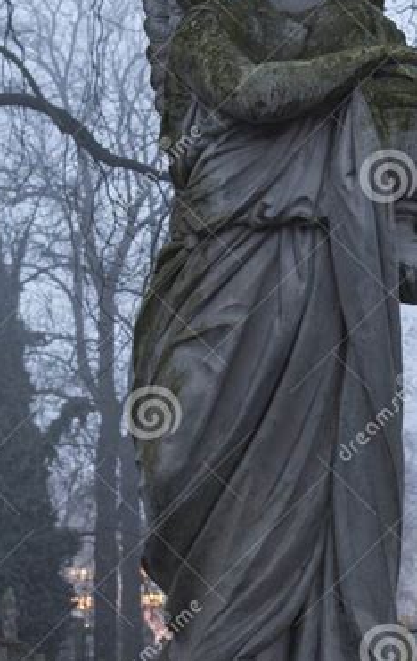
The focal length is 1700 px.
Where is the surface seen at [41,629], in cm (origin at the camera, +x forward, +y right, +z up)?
(3146, -306, -551)

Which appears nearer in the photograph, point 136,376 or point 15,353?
point 136,376

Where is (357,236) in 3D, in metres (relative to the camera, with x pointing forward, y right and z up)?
(5.45, 0.48, 0.30)

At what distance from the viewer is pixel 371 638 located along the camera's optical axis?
528 cm

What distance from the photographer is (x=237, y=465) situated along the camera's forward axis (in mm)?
5395

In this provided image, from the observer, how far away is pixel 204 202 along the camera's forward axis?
5606mm

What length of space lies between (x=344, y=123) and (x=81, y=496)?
35.7 m

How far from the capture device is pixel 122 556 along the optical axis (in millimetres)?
33443

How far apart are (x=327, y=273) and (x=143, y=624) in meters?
31.5

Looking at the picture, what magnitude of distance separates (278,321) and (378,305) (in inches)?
12.8

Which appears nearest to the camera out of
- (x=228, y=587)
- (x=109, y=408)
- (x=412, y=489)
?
(x=228, y=587)

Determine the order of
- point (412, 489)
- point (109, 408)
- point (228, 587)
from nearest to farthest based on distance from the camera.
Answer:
point (228, 587), point (109, 408), point (412, 489)

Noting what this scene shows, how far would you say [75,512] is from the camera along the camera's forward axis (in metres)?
48.3

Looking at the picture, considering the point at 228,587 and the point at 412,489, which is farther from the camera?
the point at 412,489

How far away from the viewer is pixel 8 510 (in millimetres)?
33076

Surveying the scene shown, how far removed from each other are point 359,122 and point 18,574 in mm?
27222

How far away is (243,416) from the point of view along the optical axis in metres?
5.37

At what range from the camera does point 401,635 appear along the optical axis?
537 cm

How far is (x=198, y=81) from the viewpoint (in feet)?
18.7

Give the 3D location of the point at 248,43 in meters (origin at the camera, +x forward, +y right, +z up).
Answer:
(5.84, 0.14, 0.99)

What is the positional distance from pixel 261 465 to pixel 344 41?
4.91ft

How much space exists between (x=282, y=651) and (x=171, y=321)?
1127mm

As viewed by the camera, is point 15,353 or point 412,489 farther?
point 412,489
